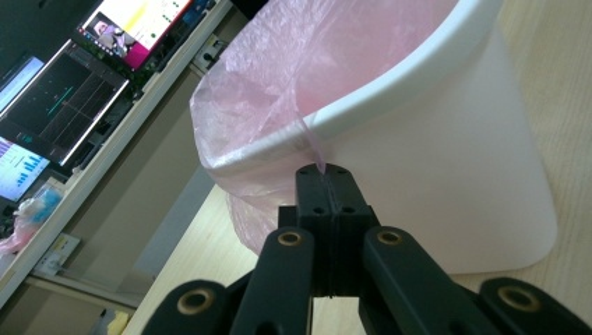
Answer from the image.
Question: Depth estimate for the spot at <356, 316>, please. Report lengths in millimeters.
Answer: about 214 mm

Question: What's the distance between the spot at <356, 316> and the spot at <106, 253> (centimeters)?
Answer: about 154.1 cm

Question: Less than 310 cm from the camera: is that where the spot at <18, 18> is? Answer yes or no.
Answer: yes

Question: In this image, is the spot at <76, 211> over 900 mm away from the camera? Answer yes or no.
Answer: yes

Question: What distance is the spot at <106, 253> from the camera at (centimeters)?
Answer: about 140.7 cm

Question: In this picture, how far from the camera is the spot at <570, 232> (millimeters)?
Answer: about 161 mm

